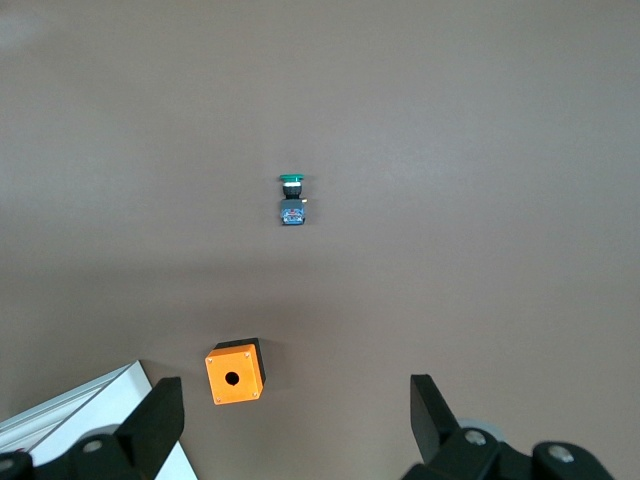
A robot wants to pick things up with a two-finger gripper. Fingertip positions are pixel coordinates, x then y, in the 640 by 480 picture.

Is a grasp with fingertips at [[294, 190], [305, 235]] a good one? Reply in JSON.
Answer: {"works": false, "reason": "finger_hits_object"}

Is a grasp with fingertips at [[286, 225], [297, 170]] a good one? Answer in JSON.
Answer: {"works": true}

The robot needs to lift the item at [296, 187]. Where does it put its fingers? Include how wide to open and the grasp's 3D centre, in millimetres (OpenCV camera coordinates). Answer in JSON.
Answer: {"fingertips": [[276, 200], [312, 199]], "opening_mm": 56, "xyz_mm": [-45, -67, 620]}

